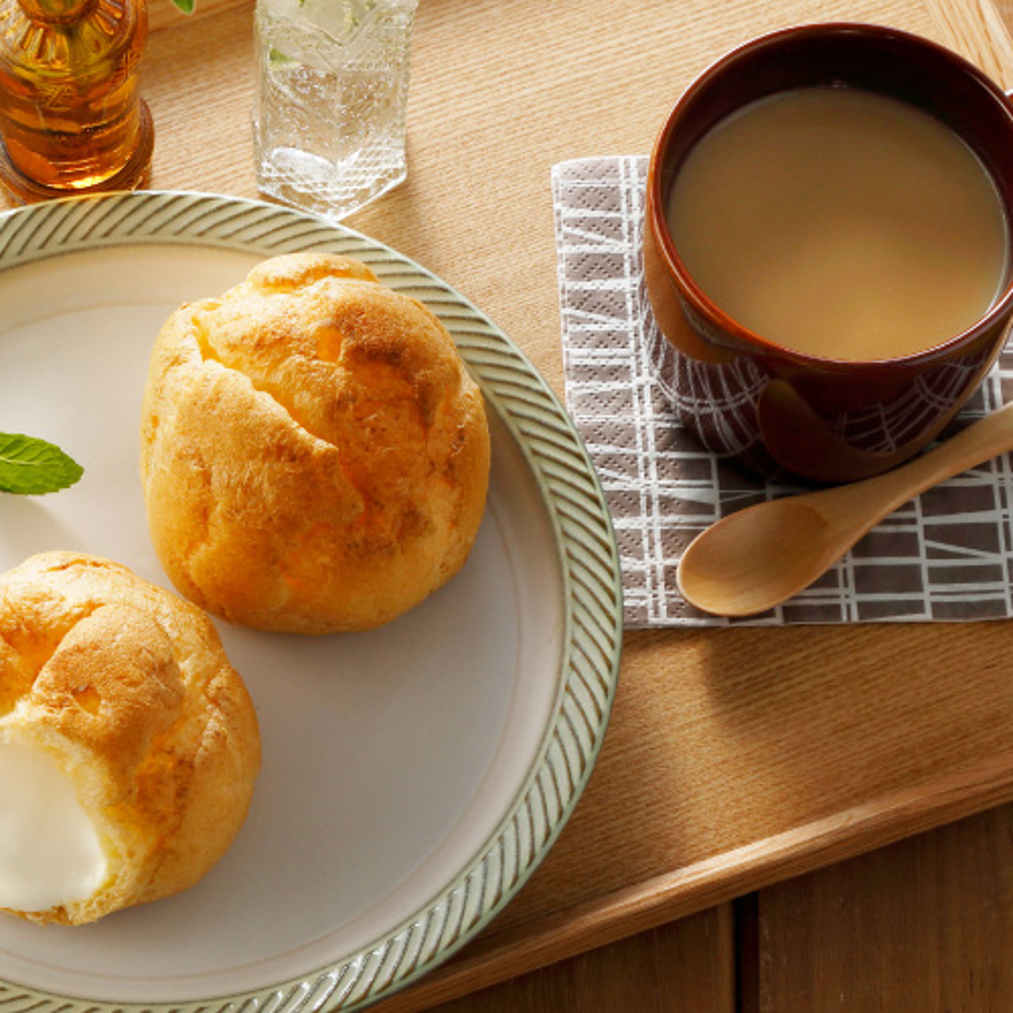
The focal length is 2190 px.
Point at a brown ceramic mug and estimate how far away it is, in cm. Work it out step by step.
Location: (853, 394)
Endpoints: (724, 450), (975, 69)
Apparent span = √((975 − 724)² + (450 − 69)²) = 456 px
Physical span ≈ 10.7 cm
Distance = focal length × physical span ÷ apparent span = 2190 × 10.7 ÷ 456 = 51.4 cm
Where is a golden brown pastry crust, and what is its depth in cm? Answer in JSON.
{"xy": [92, 716], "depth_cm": 47.3}
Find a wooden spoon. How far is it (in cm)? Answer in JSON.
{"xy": [847, 513], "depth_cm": 54.0}
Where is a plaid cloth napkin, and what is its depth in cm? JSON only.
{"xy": [691, 489], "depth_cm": 55.1}
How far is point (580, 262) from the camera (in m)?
0.573
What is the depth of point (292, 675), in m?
0.523
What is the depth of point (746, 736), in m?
0.534
